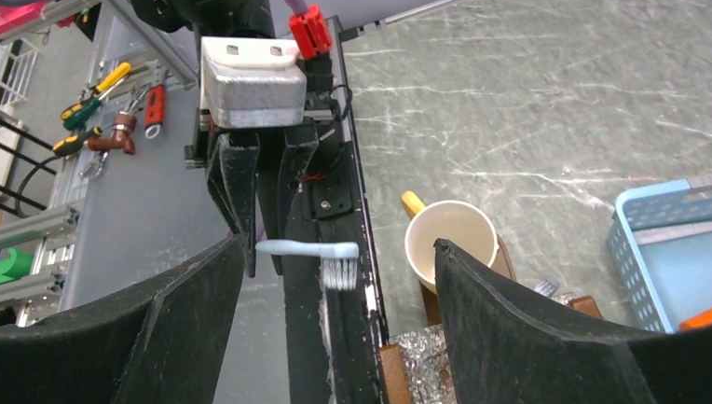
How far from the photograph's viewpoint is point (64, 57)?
8.256 ft

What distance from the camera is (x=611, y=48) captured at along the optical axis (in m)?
0.545

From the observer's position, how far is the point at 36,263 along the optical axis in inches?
27.34

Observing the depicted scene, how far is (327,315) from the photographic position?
49.4cm

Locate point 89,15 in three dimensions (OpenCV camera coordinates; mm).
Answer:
(-773, -539, 1140)

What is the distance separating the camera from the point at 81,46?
2514mm

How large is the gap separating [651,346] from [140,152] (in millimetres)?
810

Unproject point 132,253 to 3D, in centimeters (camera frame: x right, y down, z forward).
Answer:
(-35.0, 8.0, 62.9)

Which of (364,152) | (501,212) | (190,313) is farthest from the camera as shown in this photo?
(364,152)

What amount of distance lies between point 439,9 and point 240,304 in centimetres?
55.8

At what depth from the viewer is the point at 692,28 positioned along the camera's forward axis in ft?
1.715

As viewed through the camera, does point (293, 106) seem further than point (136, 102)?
No

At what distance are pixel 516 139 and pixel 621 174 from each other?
0.125m

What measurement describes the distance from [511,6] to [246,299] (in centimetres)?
59.0

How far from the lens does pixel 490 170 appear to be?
0.519 m

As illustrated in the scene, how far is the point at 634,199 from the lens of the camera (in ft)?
1.234

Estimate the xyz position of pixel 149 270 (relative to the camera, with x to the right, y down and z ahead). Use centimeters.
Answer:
(-31.1, 10.2, 60.5)

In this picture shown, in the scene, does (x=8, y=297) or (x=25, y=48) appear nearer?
(x=8, y=297)

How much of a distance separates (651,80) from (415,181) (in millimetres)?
324

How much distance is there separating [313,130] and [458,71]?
42.9cm

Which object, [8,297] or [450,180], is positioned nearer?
[450,180]

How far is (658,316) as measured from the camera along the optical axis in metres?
0.342

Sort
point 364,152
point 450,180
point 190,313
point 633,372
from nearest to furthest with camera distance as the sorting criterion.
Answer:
1. point 633,372
2. point 190,313
3. point 450,180
4. point 364,152
